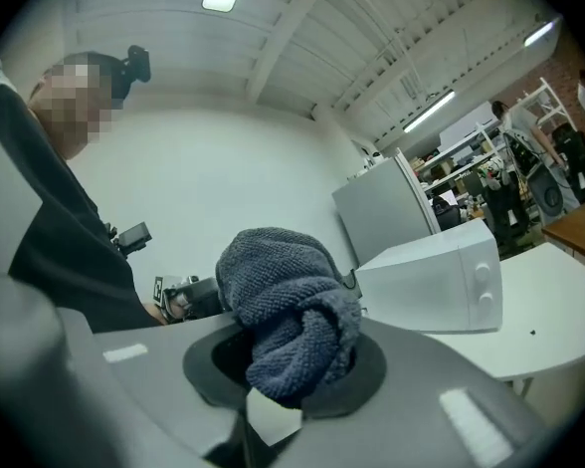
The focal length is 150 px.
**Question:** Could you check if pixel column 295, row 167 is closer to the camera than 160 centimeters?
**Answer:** yes

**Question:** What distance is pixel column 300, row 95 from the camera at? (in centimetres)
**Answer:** Looks like 141.6 centimeters.

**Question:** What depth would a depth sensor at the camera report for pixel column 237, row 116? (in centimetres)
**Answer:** It's about 105.1 centimeters away.

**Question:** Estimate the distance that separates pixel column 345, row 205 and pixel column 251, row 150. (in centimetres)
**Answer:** roughly 78.5 centimeters

